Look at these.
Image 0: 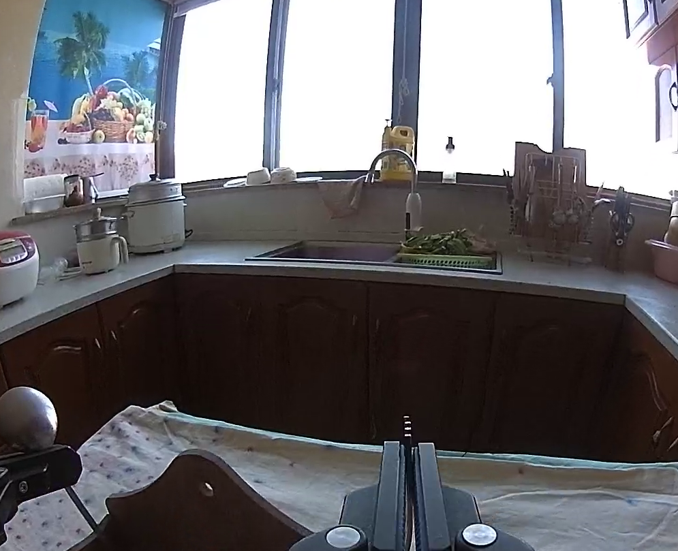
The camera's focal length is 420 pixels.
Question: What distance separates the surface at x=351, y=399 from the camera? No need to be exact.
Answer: Roughly 1.3 m

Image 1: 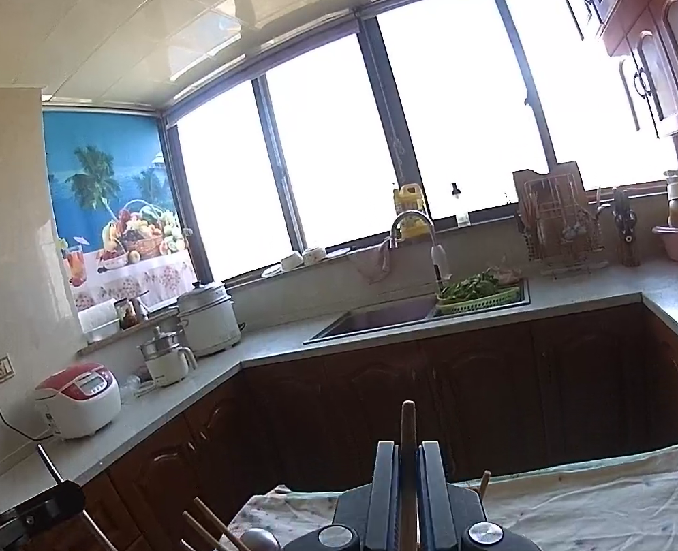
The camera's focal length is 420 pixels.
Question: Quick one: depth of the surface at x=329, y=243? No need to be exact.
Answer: Roughly 2.2 m

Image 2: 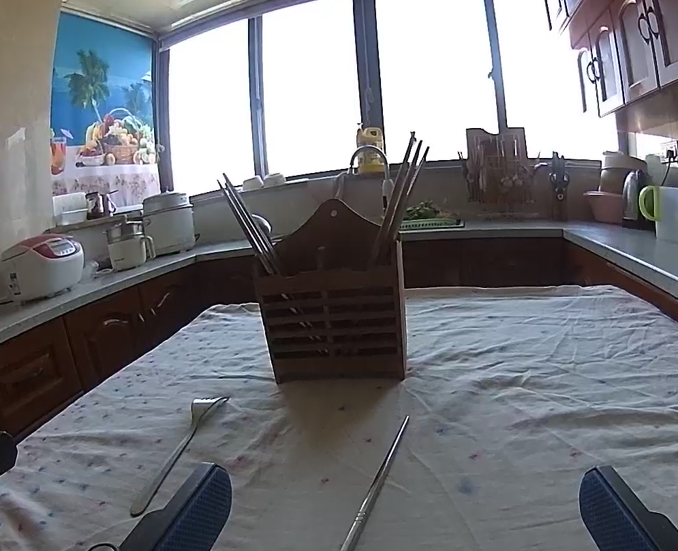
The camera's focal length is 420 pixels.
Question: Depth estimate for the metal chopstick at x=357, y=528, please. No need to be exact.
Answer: Roughly 0.2 m

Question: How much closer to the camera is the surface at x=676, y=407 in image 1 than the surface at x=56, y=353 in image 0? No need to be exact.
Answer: 0.2 m

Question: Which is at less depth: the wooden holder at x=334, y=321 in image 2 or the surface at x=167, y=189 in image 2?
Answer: The wooden holder at x=334, y=321 in image 2

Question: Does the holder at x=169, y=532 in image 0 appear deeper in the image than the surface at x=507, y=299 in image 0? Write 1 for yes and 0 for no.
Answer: 0

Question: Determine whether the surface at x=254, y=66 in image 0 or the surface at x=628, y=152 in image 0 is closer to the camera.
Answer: The surface at x=628, y=152 in image 0

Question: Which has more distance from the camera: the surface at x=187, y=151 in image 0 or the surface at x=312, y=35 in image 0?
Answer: The surface at x=187, y=151 in image 0

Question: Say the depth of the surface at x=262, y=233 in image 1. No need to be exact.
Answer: Roughly 2.3 m

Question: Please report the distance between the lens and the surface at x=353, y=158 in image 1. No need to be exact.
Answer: Roughly 2.1 m

